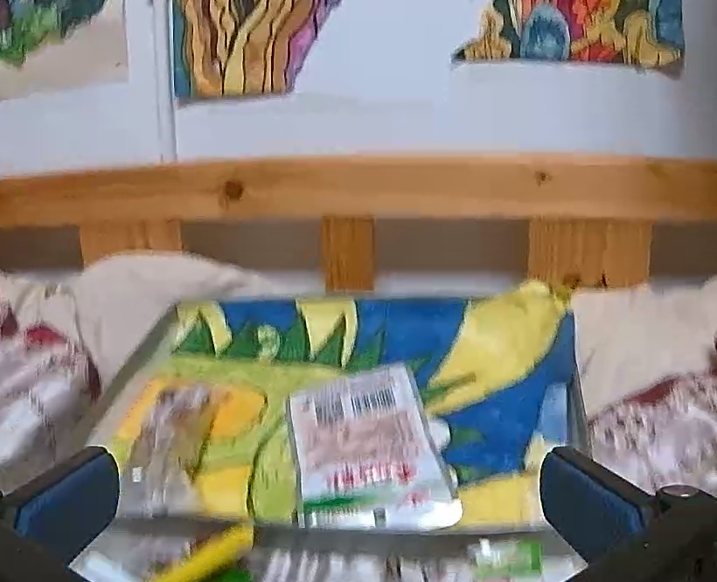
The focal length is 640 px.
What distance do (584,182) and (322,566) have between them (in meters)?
0.40

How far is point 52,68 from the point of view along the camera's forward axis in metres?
0.66

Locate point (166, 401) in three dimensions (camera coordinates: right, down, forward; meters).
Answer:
(-0.143, 0.083, 0.470)

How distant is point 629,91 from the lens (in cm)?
59.4

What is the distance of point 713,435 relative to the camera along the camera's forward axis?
1.275ft

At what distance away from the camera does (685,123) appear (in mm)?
594

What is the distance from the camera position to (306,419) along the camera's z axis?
47.9cm

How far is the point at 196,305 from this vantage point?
0.61 meters

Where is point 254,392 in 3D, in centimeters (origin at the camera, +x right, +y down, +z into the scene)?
(-8.4, 8.3, 52.6)

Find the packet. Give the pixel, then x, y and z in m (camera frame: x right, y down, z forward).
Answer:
(365, 435), at (0.006, 0.102, 0.454)

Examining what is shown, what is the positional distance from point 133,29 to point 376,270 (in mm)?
371

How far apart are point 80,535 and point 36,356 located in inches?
17.81

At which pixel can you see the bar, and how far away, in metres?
(173,435), 0.421 metres

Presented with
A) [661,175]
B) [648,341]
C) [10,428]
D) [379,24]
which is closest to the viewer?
[10,428]

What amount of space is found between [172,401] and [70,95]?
1.354ft

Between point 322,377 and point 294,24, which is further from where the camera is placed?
point 294,24

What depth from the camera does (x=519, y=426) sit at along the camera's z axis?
44.5 centimetres

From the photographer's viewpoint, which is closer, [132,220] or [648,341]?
[648,341]

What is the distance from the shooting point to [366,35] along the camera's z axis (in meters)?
0.62

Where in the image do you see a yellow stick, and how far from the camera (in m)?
(190,566), 0.315 m
